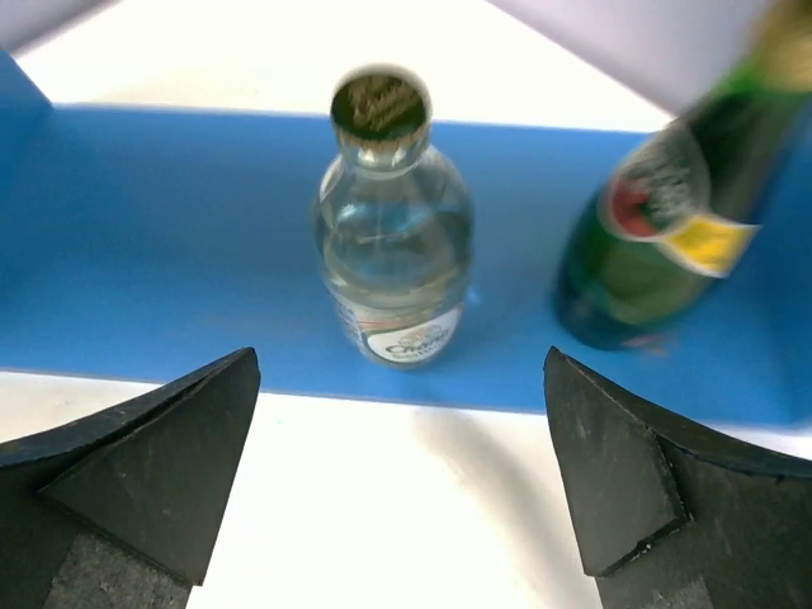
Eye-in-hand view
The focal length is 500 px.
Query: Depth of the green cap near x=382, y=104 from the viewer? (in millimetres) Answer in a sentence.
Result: Along the camera's viewing axis, the green cap near x=382, y=104 is 133 mm out.
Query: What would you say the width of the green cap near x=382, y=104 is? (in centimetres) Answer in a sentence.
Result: The span of the green cap near x=382, y=104 from edge to edge is 2.6 cm.
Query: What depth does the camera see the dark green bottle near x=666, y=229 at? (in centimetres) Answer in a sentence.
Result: Seen from the camera, the dark green bottle near x=666, y=229 lies at a depth of 18.1 cm.
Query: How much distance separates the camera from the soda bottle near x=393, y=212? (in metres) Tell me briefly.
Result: The soda bottle near x=393, y=212 sits 0.163 m from the camera.
